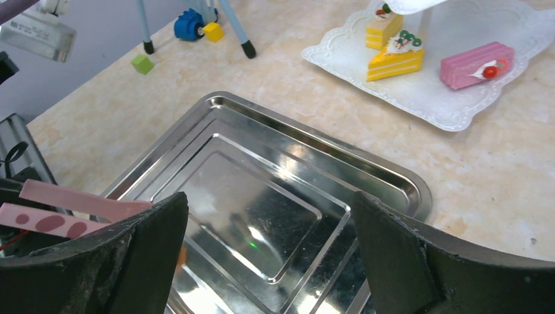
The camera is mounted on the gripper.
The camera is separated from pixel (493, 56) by 31.4 centimeters.
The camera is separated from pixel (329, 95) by 39.5 centimeters.
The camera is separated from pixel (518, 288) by 5.0 centimeters.
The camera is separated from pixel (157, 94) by 49.6 centimeters.
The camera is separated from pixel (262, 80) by 44.8 centimeters.
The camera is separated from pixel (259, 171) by 35.1 centimeters.
